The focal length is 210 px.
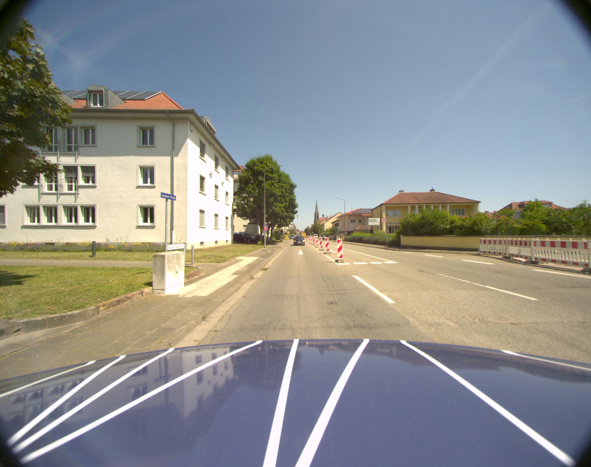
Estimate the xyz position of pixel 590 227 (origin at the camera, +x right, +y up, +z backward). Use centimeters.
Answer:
(1719, 48, -1215)

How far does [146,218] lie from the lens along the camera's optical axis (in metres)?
19.6

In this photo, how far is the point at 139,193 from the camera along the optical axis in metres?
15.6

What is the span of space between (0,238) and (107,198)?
28.3 feet

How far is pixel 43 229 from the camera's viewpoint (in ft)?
51.3

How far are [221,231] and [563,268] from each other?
23.9m

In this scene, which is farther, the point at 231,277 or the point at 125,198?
the point at 125,198

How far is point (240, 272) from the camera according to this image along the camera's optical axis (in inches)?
350

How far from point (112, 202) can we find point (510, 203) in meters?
102

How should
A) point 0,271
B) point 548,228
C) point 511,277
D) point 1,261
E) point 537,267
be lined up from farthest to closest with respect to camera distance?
point 548,228 → point 1,261 → point 537,267 → point 0,271 → point 511,277

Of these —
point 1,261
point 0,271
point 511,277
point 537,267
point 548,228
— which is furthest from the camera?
point 548,228

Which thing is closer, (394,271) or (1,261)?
(394,271)

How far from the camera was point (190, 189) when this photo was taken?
16.1 m

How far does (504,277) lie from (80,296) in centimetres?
1209

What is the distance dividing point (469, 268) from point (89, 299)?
1258cm

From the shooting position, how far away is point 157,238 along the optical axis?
618 inches

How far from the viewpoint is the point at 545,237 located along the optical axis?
12681mm

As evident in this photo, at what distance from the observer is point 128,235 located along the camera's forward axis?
1569 centimetres

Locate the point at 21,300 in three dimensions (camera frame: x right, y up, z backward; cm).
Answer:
(-562, -132, -423)

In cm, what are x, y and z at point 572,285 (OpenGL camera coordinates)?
(787, -140, -591)

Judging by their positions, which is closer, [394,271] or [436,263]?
[394,271]

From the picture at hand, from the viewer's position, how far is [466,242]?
15.3 metres

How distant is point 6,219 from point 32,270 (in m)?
13.7
